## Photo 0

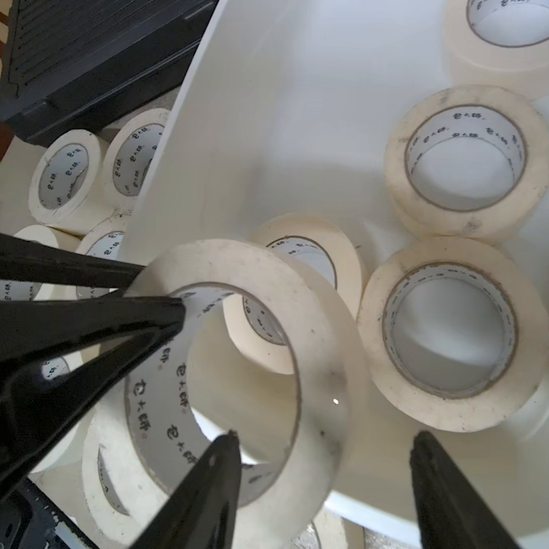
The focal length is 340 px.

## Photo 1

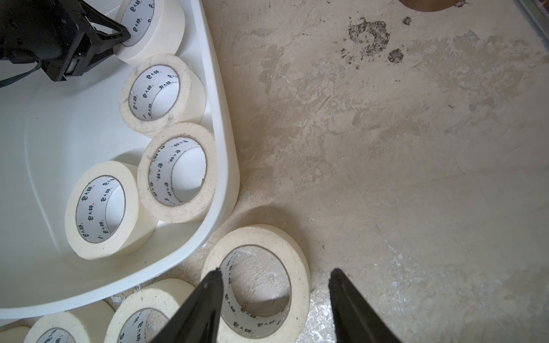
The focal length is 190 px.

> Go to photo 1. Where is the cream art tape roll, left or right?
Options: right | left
left
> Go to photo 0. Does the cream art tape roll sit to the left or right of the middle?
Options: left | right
right
